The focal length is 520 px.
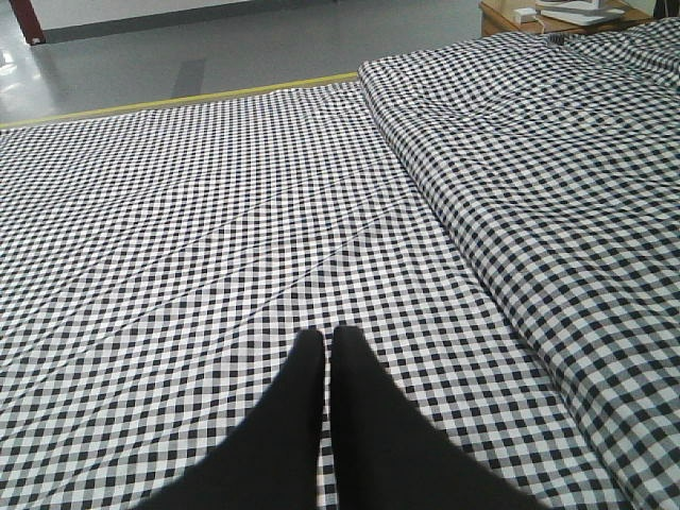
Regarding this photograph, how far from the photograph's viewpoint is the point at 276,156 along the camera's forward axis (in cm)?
111.8

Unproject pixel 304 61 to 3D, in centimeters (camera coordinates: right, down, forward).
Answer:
(-13.9, -100.6, 309.4)

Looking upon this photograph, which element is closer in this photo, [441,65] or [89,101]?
[441,65]

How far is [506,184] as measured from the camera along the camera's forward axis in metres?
0.800

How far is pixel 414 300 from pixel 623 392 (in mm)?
280

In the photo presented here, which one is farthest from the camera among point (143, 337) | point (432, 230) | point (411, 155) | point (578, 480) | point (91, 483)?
point (411, 155)

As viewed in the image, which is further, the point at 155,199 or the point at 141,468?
the point at 155,199

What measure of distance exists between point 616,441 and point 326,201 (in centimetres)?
59.2

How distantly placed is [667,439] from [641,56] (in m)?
1.034

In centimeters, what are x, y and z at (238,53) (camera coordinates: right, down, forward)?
(-57.2, -114.3, 337.2)

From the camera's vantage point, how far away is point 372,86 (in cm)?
126.8

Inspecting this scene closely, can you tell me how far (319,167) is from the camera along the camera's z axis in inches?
41.79

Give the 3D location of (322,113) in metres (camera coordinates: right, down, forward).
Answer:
(-0.014, -0.291, 1.283)

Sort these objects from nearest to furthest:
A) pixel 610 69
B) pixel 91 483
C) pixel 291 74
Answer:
pixel 91 483
pixel 610 69
pixel 291 74

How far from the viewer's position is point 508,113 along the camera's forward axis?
3.297 feet

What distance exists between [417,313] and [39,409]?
18.79 inches

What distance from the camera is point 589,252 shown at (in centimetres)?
63.5

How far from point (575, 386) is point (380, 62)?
100.6 cm

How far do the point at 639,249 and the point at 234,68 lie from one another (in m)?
2.857

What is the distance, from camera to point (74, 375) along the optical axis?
67.0 cm

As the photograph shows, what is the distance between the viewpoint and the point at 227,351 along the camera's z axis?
672 mm

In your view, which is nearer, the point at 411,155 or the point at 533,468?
the point at 533,468

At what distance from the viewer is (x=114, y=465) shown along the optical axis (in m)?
0.559
